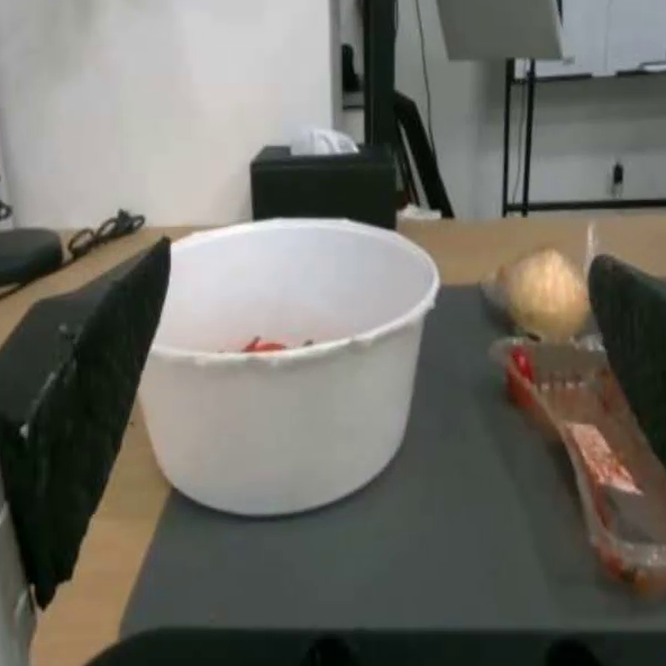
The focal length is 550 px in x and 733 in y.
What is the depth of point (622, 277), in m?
0.11
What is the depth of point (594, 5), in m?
2.71
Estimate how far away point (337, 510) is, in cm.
33.9
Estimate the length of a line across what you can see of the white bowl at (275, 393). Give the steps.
Real size ≈ 21.9 cm
Edge pixels: (247, 513), (316, 220)
Size in the image = √((316 − 247)² + (513 − 220)²) = 301 px
